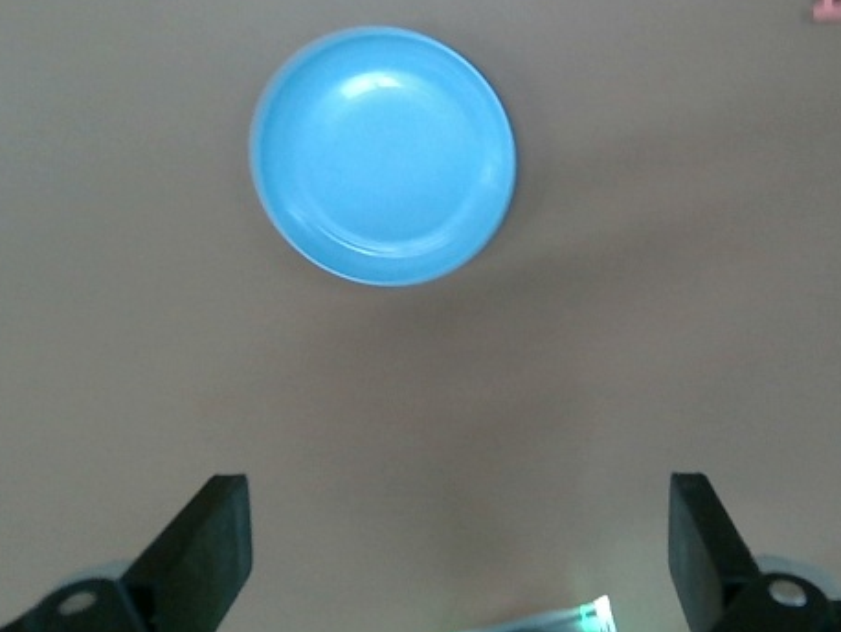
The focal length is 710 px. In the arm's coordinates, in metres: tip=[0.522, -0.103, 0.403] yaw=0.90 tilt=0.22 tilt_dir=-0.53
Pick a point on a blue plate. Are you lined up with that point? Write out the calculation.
Blue plate: at (384, 157)
Spot straight below the gripper: (475, 144)
Gap right in the image: about -0.071 m
Gap up in the image: about -0.008 m
Image right, in the arm's axes = (cos(yaw), sin(yaw)) = (cos(0.90), sin(0.90)) = (0.622, 0.783)
Image up, in the arm's axes = (-sin(yaw), cos(yaw)) = (-0.783, 0.622)
Move = gap right * image right + gap up * image up = -0.071 * (0.622, 0.783) + (-0.008) * (-0.783, 0.622) = (-0.038, -0.061) m
Goal = tip + move = (0.522, -0.103) + (-0.038, -0.061) = (0.484, -0.164) m
Distance to move = sqrt((-0.038)^2 + (-0.061)^2) = 0.072 m
Lined up (within 0.02 m)? 0.072 >= 0.02, so no
